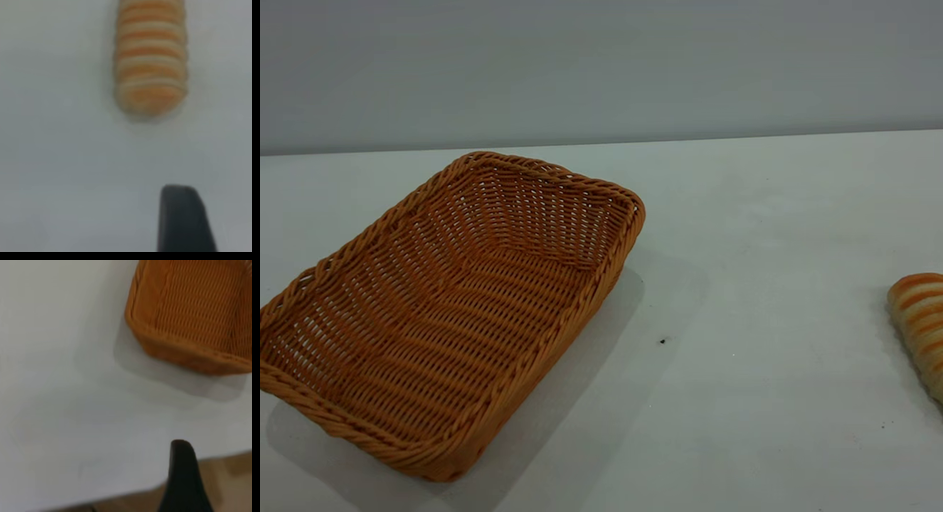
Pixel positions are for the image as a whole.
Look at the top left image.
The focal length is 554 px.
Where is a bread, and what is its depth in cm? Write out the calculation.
Pixel: (151, 42)
Edges: (115, 44), (186, 44)
Size in pixels = 186 - 115 = 71 px
True size ~ 6.0 cm
Distance = focal length * true size / size in pixels = 554 * 6.0 / 71 = 46.8 cm
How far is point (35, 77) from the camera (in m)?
0.50
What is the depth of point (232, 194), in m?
0.44
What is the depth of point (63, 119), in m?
0.48
